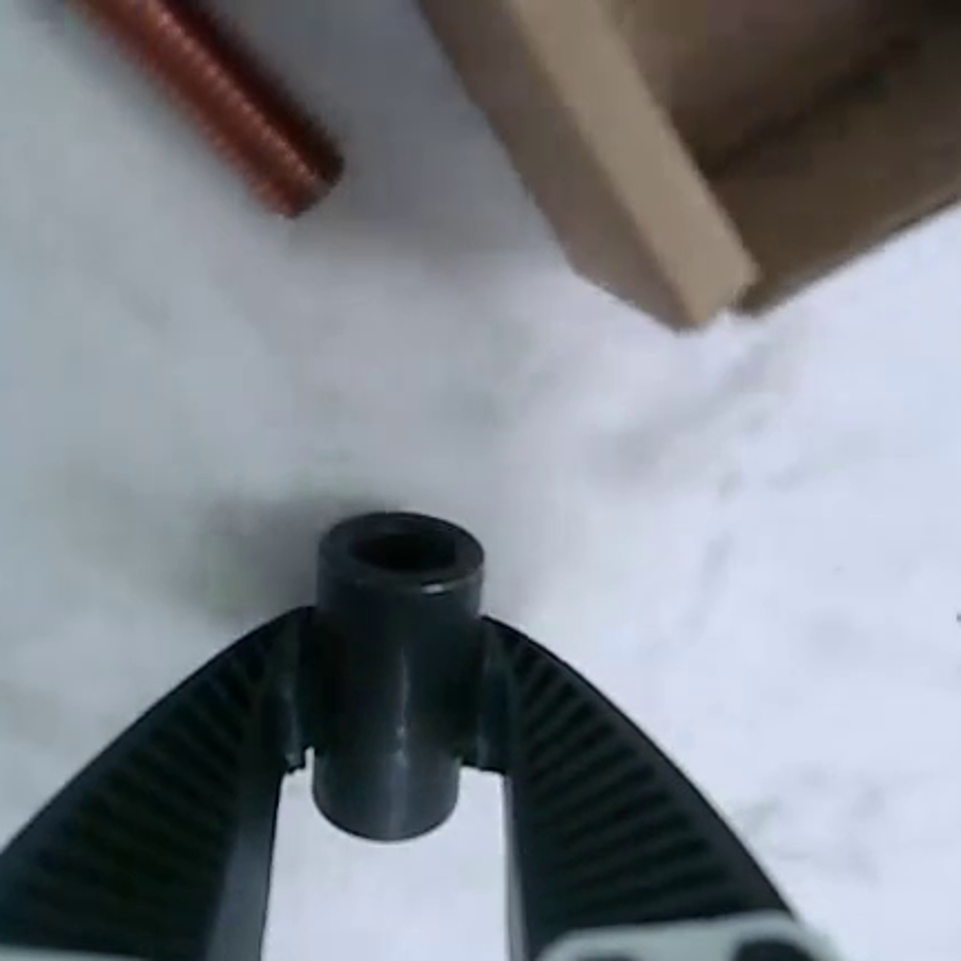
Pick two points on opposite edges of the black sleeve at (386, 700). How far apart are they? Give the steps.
True size ≈ 4.1 cm
Endpoints: (375, 839), (402, 514)
Size in the image = √((402 - 375)² + (839 - 514)²) = 326 px
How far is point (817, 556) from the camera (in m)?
0.15
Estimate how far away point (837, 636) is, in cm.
15.0
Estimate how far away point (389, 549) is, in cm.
12.6
